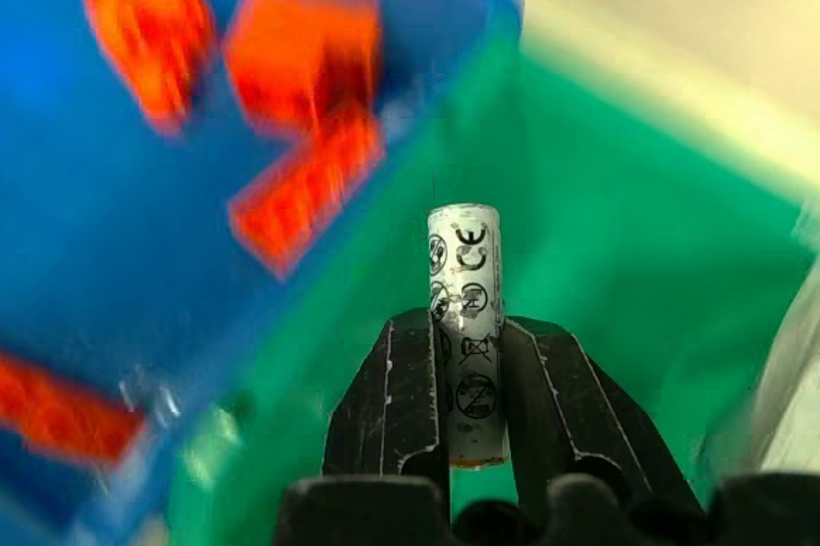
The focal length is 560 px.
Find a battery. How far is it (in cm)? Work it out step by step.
Position in the image: (465, 230)
Endpoints: (463, 203), (471, 467)
Span in the image = sqrt((471 - 463)^2 + (467 - 203)^2) = 264 px
Real span: about 4.7 cm
Distance from the camera = focal length * real span / span in the image = 560 * 4.7 / 264 = 10.0 cm
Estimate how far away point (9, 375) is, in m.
0.169
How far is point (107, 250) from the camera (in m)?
0.201
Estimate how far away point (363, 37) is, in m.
0.195
